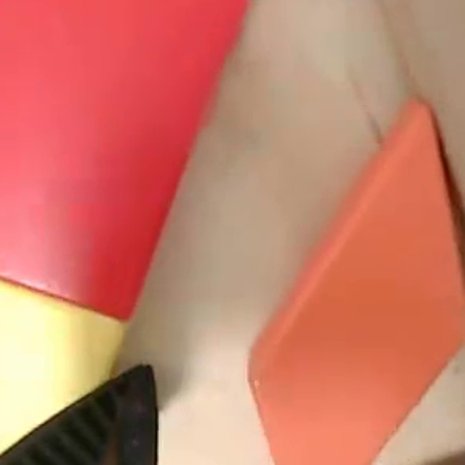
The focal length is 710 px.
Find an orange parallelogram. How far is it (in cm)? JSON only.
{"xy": [369, 319], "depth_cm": 10.9}
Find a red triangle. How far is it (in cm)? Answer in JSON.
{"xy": [7, 139], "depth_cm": 10.9}
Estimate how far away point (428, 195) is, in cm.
10.2
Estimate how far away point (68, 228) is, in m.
0.113
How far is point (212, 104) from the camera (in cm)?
10.7
